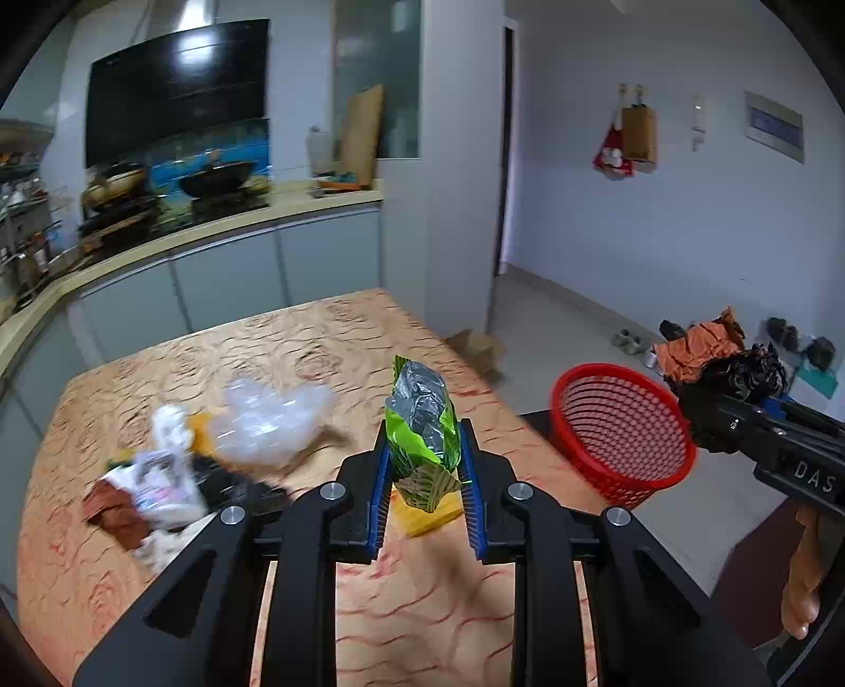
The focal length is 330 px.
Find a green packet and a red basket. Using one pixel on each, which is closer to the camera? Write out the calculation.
Green packet: pixel (423, 439), depth ≈ 9.1 cm
Red basket: pixel (620, 428), depth ≈ 41.6 cm
Compare the depths: 9.1 < 41.6
Closer: green packet
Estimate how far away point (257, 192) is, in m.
1.20
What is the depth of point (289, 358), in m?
0.40
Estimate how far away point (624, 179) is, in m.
1.44
